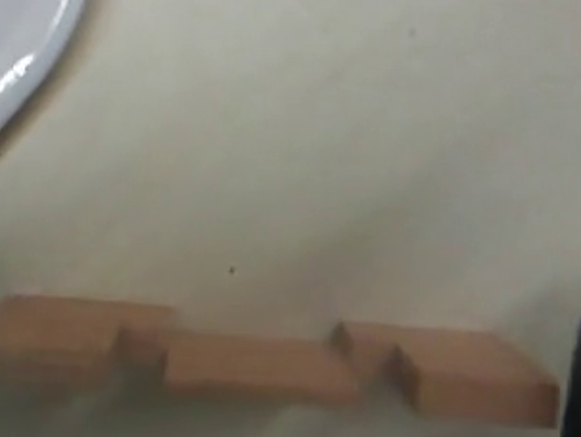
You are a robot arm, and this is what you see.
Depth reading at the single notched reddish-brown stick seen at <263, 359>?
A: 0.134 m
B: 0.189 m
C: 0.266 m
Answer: A
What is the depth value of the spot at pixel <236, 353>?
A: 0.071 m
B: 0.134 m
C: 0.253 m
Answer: B
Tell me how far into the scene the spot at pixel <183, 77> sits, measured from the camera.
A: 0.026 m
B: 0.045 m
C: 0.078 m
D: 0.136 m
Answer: D
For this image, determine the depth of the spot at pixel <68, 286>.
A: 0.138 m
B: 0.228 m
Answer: A
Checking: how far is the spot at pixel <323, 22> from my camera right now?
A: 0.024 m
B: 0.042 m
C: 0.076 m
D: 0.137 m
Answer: D
